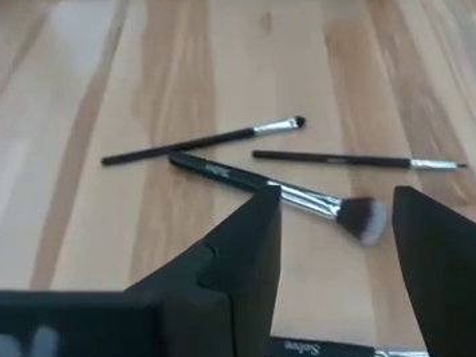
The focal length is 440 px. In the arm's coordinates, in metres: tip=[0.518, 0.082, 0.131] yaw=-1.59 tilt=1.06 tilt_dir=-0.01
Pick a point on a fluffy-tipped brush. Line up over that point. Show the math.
Fluffy-tipped brush: at (321, 204)
Spot straight below the gripper: (321, 340)
Offset right in the image ~ 0.003 m
Offset up in the image ~ 0.076 m
Image right, in the arm's axes = (cos(yaw), sin(yaw)) = (cos(-1.59), sin(-1.59)) = (-0.019, -1.000)
Image up, in the arm's axes = (-sin(yaw), cos(yaw)) = (1.000, -0.019)
Move = offset right * image right + offset up * image up = 0.003 * (-0.019, -1.000) + 0.076 * (1.000, -0.019) = (0.076, -0.004) m
New position = tip + move = (0.518, 0.082) + (0.076, -0.004) = (0.594, 0.078) m
Length of the move = sqrt(0.076**2 + (-0.004)**2) = 0.076 m
Lined up before moving (within 0.02 m)? 0.076 >= 0.02, so no
